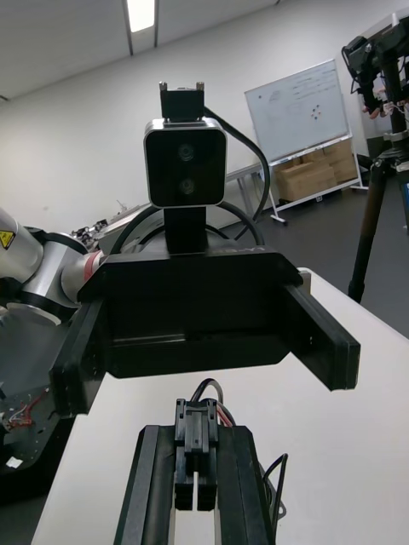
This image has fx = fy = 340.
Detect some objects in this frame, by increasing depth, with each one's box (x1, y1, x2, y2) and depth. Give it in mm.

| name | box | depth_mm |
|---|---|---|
| black tripod | [349, 60, 409, 303] | 832 |
| rectangular ceiling light | [127, 0, 155, 32] | 3488 |
| white whiteboard | [245, 60, 349, 162] | 4093 |
| brown cardboard box | [278, 163, 337, 201] | 4410 |
| brown cardboard box | [331, 156, 358, 184] | 4429 |

